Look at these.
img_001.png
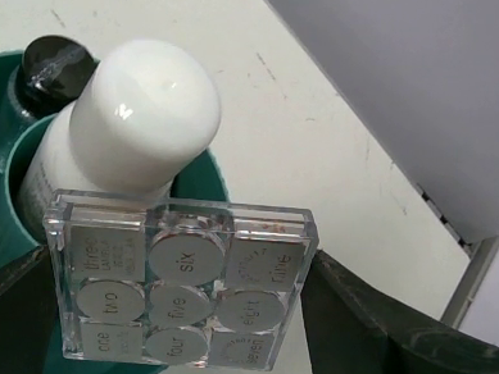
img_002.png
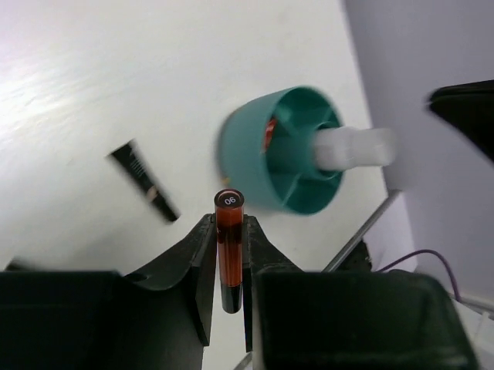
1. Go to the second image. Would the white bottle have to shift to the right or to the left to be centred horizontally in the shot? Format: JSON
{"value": "left"}
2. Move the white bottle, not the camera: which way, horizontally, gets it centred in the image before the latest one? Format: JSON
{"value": "right"}
